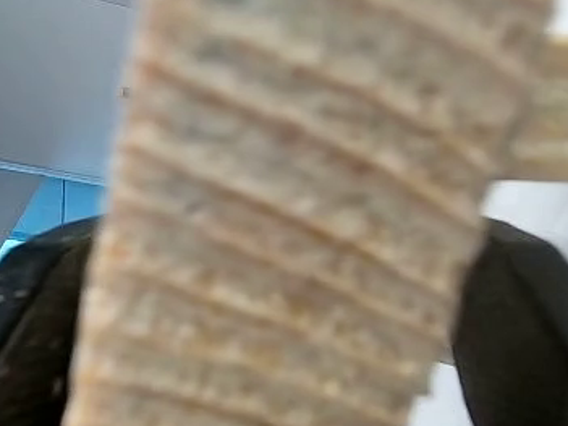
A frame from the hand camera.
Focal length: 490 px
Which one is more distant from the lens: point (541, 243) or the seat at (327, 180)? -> Point (541, 243) is the more distant one.
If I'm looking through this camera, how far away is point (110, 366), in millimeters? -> Looks like 55 mm.
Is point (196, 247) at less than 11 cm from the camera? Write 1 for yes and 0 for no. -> 1
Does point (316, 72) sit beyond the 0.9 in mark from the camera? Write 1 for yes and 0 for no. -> 1
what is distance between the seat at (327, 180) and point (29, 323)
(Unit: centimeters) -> Approximately 4.1 cm.
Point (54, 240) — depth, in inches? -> Roughly 2.9 in from the viewpoint.
